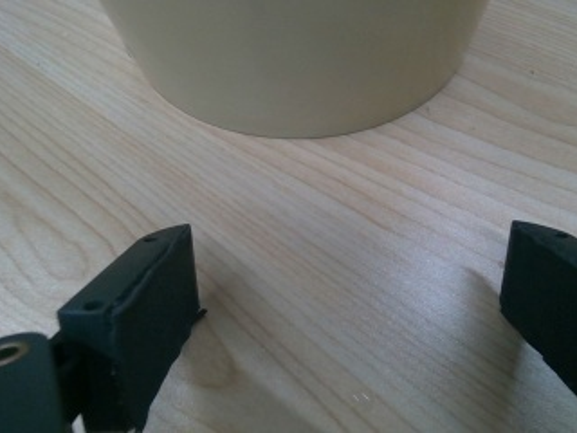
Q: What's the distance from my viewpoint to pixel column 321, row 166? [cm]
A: 12.2cm
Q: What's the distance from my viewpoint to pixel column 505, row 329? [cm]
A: 9.4cm
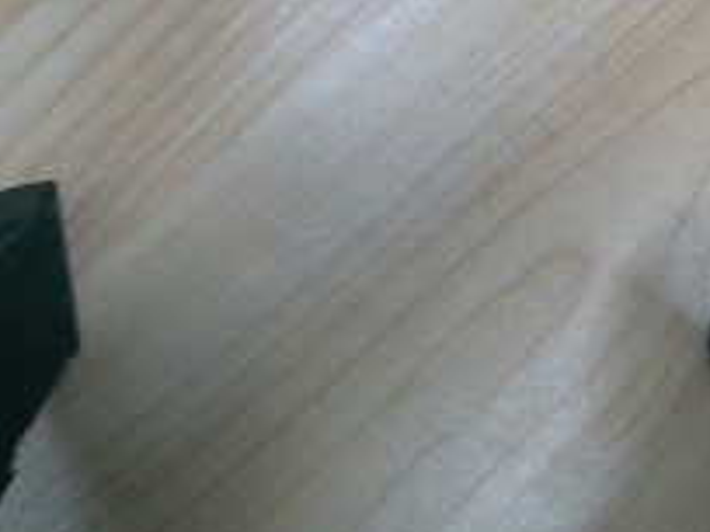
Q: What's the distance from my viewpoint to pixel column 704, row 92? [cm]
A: 11.8cm
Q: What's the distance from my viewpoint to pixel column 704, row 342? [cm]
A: 10.3cm
